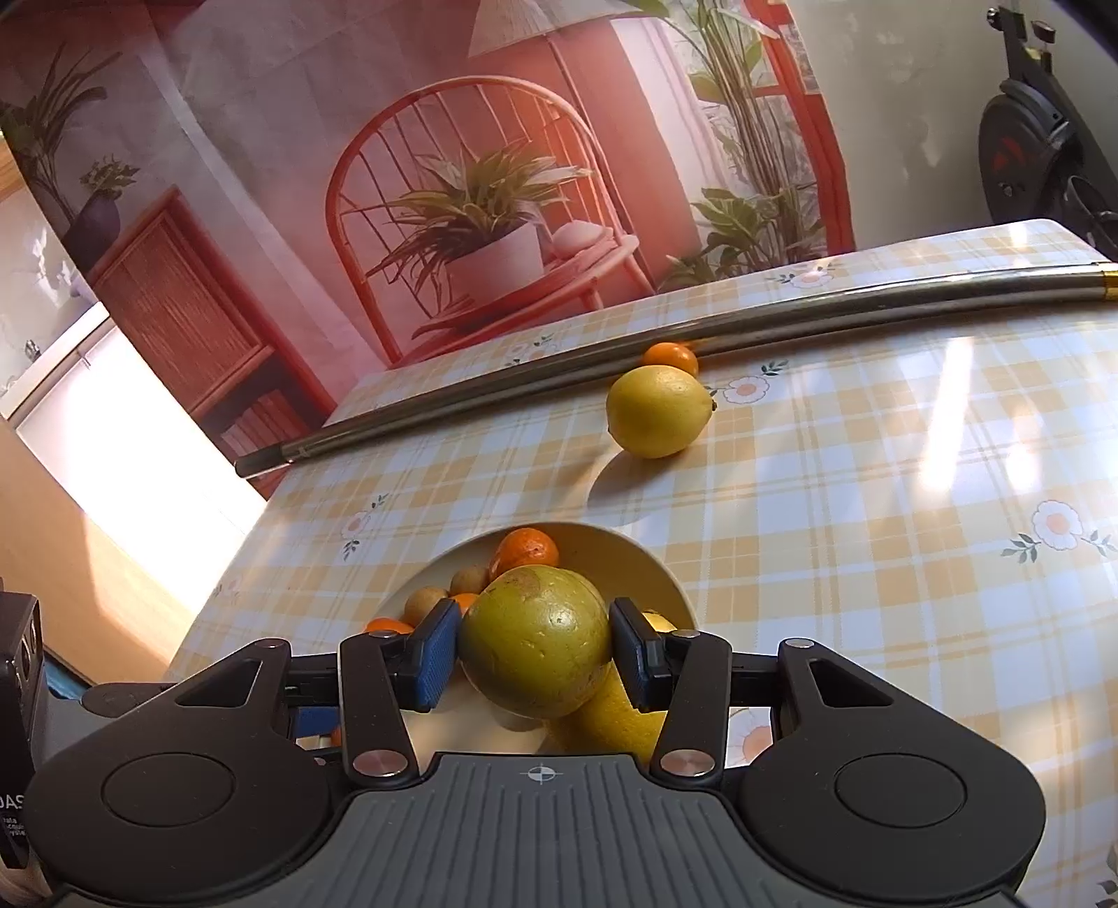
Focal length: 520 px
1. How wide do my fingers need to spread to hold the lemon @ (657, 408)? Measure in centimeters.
5.8 cm
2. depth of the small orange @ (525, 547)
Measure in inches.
10.2 in
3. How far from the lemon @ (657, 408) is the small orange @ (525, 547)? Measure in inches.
4.2 in
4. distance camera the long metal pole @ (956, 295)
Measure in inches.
10.1 in
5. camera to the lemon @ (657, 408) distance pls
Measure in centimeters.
28.3 cm
